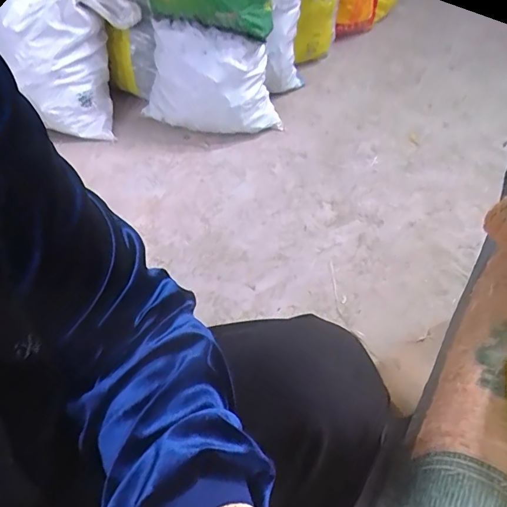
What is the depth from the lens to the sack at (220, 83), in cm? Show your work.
Opposite edges: (142, 113), (277, 113)
Real span across the view: about 37.0 cm
Span in the image = 277 - 142 = 135 px
Focal length: about 440 px
Depth = focal length * real span / span in the image = 440 * 37.0 / 135 = 120.6 cm
